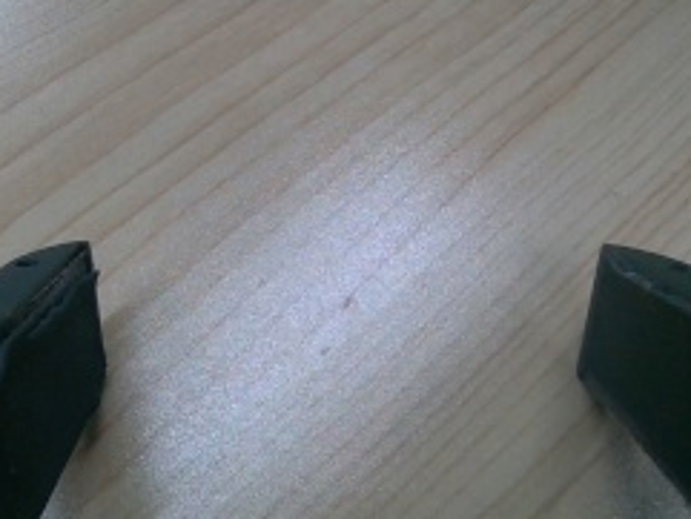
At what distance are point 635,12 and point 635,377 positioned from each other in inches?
3.85

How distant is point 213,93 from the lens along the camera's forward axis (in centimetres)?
12.8

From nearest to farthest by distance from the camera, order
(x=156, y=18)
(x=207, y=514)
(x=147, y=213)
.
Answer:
(x=207, y=514), (x=147, y=213), (x=156, y=18)

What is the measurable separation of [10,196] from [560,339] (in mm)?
104

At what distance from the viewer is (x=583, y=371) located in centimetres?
10.4

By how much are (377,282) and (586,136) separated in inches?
2.16

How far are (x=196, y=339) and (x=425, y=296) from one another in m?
0.04

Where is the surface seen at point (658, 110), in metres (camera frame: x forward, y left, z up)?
(0.135, -0.064, 0.031)

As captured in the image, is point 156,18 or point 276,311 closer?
point 276,311

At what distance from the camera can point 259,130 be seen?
12.5 centimetres

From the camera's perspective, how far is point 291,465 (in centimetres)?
9.6

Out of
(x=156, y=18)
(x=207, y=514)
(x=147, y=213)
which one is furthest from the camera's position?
(x=156, y=18)

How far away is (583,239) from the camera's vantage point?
0.12 metres

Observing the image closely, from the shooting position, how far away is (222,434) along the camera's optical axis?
9.7 centimetres

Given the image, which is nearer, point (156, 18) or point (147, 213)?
point (147, 213)

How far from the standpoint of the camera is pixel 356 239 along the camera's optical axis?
115 mm

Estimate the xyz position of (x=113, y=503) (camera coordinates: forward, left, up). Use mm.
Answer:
(91, 35, -37)

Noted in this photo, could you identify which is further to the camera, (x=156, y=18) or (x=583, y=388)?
(x=156, y=18)

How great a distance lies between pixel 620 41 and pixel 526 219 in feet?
0.18

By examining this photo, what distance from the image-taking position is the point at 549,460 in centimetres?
10.0

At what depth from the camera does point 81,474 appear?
0.303ft

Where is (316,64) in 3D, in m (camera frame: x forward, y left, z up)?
(0.134, 0.006, 0.041)

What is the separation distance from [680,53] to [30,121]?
139 mm
